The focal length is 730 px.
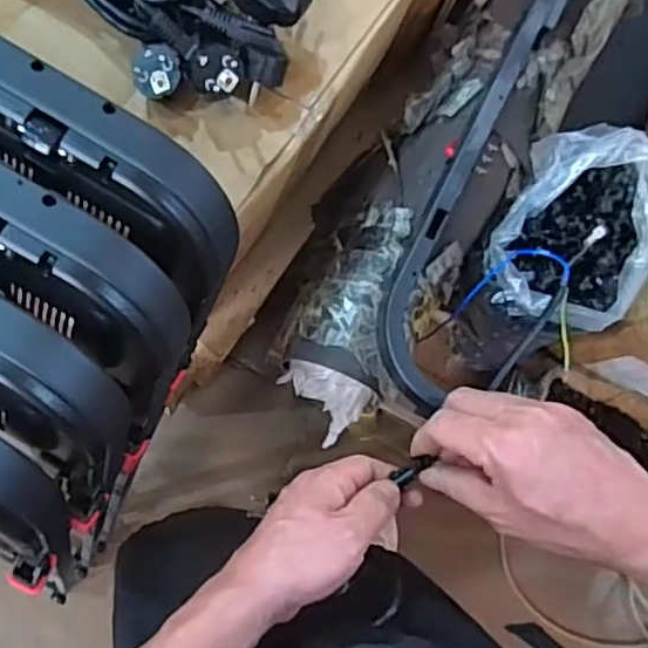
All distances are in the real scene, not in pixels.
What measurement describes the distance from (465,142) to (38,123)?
33.7cm

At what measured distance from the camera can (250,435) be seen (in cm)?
138.5

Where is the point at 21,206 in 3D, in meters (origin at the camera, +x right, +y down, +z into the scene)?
(-0.173, -0.067, 0.393)

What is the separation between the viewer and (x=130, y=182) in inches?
16.26

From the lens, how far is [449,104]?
644 mm

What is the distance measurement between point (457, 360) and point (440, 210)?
28.9 cm

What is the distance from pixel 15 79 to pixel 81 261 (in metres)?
0.116

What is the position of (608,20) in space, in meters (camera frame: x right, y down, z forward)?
(0.238, -0.262, 0.695)

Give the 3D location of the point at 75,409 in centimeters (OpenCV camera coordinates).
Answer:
(-14.4, 5.0, 39.7)

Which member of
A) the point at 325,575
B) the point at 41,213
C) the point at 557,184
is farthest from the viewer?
the point at 557,184

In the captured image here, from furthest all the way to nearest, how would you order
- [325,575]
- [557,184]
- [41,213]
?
1. [557,184]
2. [325,575]
3. [41,213]

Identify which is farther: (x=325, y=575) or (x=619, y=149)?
(x=619, y=149)

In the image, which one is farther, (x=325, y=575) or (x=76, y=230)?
(x=325, y=575)

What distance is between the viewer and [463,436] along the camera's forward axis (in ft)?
1.573

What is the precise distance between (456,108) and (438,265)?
136 millimetres

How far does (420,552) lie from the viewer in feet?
4.537

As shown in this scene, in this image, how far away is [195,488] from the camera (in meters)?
1.377

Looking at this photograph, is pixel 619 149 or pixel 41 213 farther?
pixel 619 149

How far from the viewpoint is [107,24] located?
53.8 cm

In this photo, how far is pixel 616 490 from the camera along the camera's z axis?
1.476ft

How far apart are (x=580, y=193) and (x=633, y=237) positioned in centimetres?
5.8

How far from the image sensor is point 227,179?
525 mm

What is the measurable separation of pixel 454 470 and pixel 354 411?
133mm
